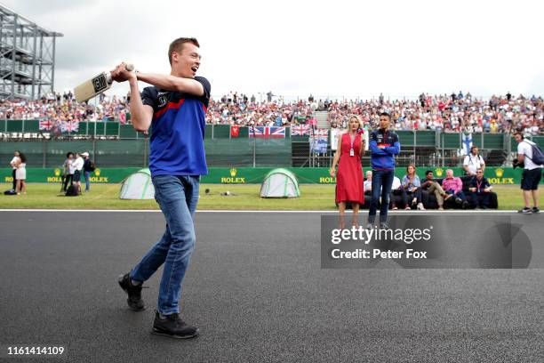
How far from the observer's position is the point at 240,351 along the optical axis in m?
2.77

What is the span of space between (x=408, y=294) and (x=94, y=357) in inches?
101

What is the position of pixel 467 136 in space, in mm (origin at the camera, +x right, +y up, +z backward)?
(10725, 2467, -26094)

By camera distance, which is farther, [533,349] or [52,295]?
[52,295]

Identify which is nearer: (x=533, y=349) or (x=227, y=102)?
(x=533, y=349)

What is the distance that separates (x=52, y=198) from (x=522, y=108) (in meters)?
31.3

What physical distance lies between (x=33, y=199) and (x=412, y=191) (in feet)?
36.9

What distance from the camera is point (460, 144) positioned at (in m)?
26.0

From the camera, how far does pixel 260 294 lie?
400 centimetres

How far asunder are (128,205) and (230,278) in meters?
8.99

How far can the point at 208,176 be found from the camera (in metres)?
22.7

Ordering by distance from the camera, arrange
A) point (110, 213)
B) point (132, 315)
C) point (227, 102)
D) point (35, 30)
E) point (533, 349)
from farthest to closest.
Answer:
point (35, 30), point (227, 102), point (110, 213), point (132, 315), point (533, 349)

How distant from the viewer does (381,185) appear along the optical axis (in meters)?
7.79

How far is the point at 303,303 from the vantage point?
12.3 feet

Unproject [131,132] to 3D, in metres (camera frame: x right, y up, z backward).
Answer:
(-8.64, 3.03, -29.11)

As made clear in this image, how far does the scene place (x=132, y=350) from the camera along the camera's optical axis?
2.80 m

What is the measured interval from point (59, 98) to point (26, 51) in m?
23.7

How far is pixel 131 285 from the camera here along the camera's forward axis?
11.6ft

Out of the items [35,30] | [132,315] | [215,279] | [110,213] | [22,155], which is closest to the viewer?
[132,315]

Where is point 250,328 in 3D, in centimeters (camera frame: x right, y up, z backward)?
(-15, -98, -316)

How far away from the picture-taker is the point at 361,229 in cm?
764

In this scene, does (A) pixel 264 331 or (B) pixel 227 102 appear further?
(B) pixel 227 102

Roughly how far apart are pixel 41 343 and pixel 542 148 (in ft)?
93.7
